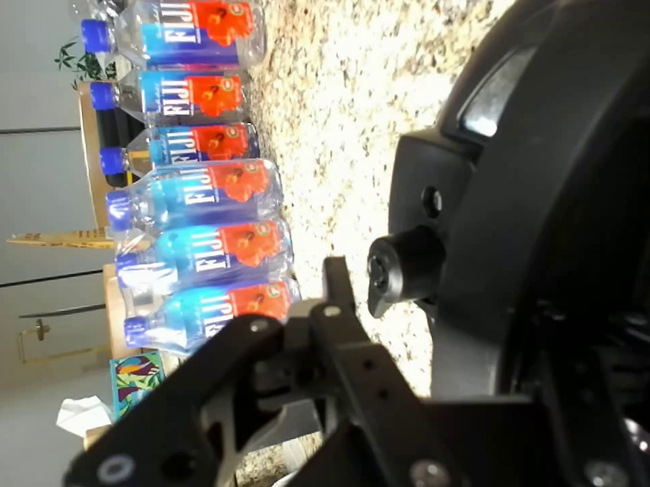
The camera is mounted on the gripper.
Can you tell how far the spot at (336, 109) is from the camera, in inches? That's 15.7 inches.
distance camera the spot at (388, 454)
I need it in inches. 3.2 inches from the camera.
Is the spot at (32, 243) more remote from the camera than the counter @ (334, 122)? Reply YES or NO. YES
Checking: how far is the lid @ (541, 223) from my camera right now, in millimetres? Depth: 126 millimetres.
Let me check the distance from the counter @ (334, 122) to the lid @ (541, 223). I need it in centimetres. I'd say 30.1 centimetres.
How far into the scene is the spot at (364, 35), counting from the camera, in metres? It's roughly 0.351 metres from the lens.
